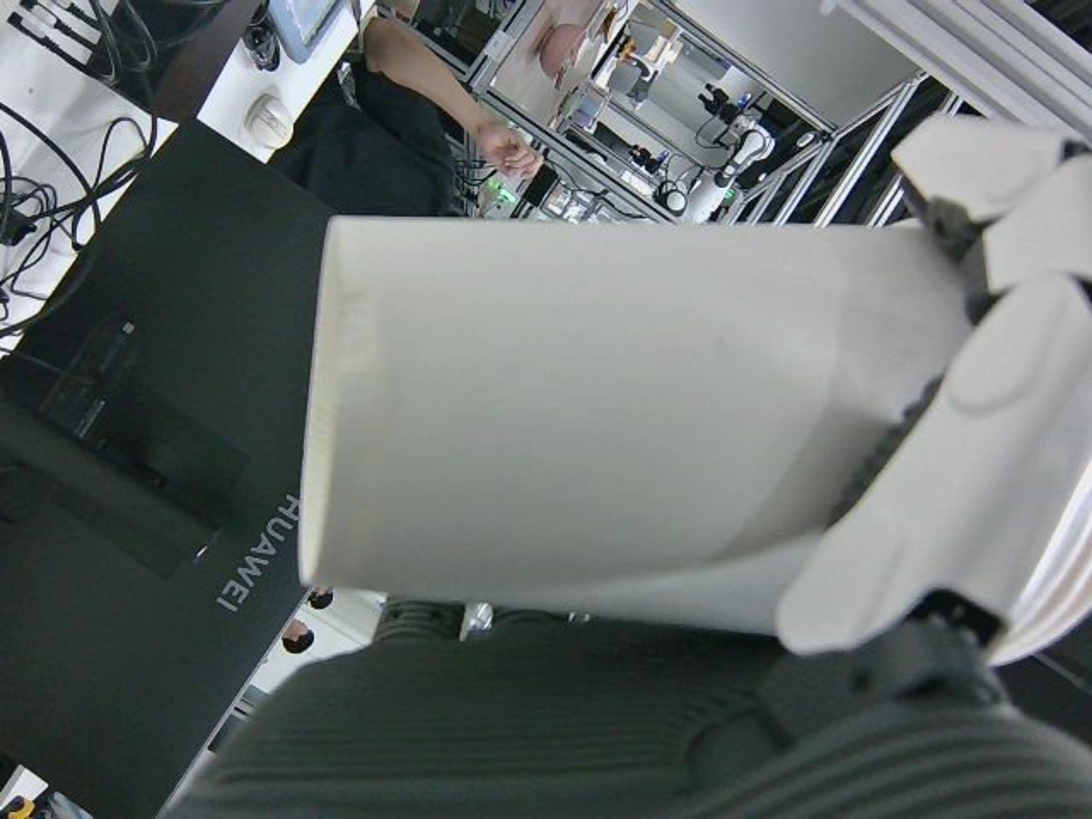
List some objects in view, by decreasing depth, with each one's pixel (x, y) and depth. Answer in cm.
- white computer mouse: [268, 120]; 104.8 cm
- black cable: [121, 174]; 71.4 cm
- black cable: [41, 244]; 68.1 cm
- black Huawei monitor: [151, 439]; 64.9 cm
- black cable: [144, 36]; 58.8 cm
- black cable: [113, 53]; 57.0 cm

